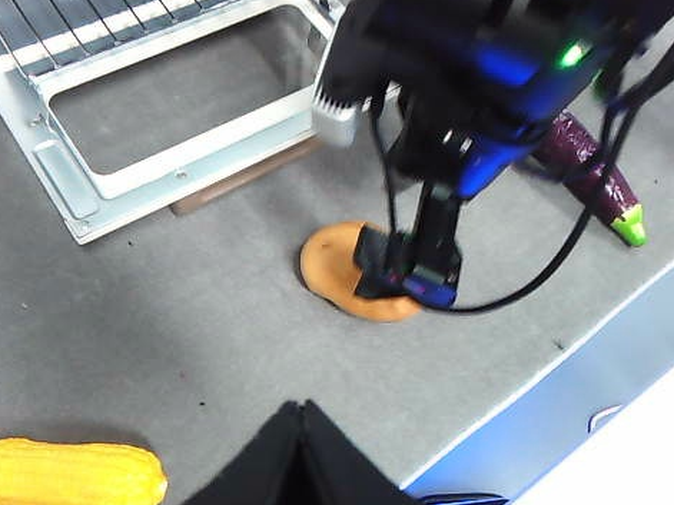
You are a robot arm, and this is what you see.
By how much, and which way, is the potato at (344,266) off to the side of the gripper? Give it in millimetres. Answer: right: 32 millimetres
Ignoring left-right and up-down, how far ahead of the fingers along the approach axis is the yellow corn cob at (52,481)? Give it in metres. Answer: 0.210 metres
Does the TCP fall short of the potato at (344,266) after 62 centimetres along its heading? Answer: no
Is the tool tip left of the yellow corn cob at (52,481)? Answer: no
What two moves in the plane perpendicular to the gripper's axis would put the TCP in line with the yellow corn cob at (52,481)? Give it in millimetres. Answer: left: 144 millimetres, down: 165 millimetres
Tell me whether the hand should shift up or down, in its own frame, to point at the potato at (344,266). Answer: down
